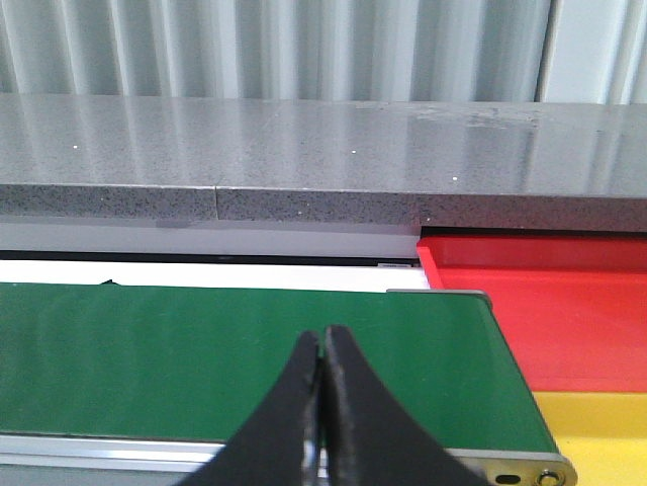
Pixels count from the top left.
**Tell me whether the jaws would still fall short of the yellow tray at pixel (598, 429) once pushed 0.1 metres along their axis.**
yep

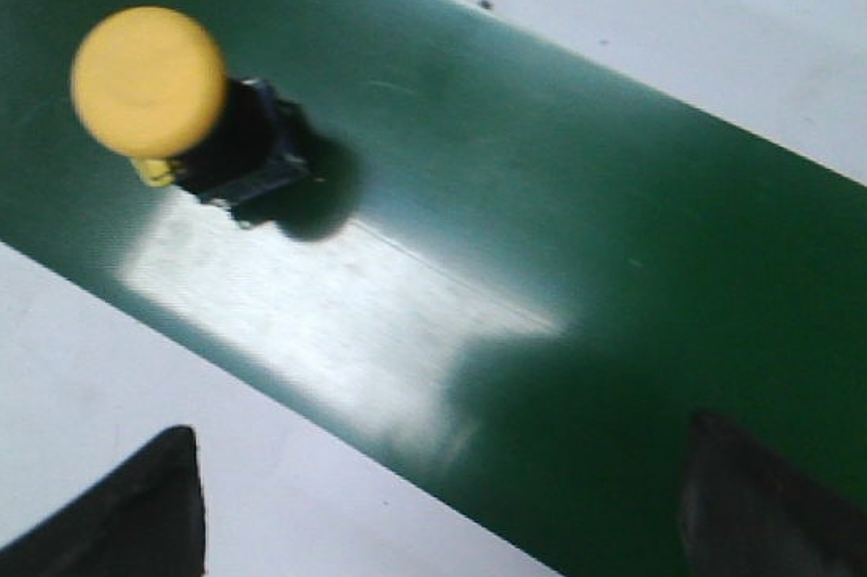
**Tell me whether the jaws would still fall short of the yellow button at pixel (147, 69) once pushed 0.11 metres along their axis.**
nope

